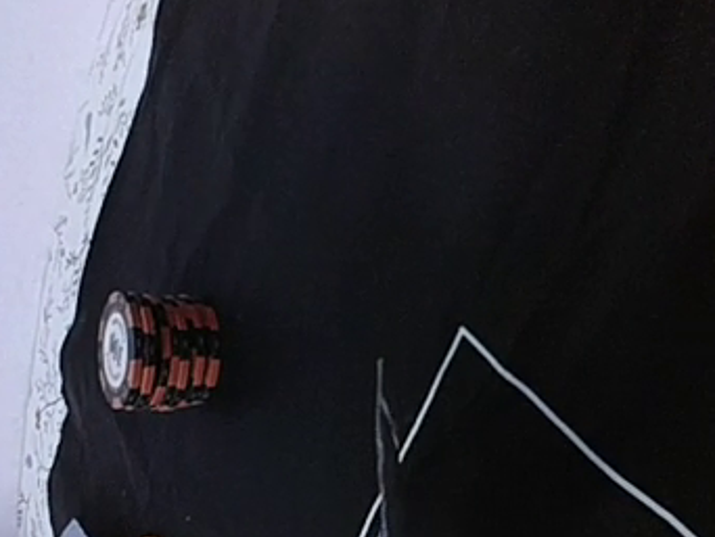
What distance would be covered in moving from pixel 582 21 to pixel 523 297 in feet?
0.18

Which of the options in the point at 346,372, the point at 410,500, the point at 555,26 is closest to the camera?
the point at 555,26

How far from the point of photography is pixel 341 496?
179 millimetres

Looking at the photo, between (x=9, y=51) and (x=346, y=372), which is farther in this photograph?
(x=9, y=51)

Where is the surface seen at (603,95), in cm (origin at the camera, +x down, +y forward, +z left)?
(-3.3, 12.6, -4.5)

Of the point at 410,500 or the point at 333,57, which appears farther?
the point at 333,57

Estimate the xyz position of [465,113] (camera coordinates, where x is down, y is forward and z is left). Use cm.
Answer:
(-3.4, 15.4, -2.3)

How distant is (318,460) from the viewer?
0.19m

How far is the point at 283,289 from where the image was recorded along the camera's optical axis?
0.21m

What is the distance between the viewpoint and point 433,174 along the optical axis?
0.528 feet

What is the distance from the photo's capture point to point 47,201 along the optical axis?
45.6 cm

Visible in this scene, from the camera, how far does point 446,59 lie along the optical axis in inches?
6.35

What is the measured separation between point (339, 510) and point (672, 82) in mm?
131

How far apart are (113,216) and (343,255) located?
19.9 cm

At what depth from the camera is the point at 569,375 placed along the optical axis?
0.13 meters

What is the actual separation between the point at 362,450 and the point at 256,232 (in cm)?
8.3

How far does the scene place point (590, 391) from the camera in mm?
123

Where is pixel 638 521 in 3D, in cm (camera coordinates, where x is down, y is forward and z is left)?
(4.3, 11.1, -4.9)

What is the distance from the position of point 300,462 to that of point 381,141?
0.09 meters

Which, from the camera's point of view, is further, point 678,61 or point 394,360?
point 394,360

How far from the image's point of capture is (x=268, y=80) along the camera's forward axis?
0.23 metres

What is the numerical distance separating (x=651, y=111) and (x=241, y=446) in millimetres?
163

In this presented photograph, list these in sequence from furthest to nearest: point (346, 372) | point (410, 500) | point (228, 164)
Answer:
point (228, 164), point (346, 372), point (410, 500)
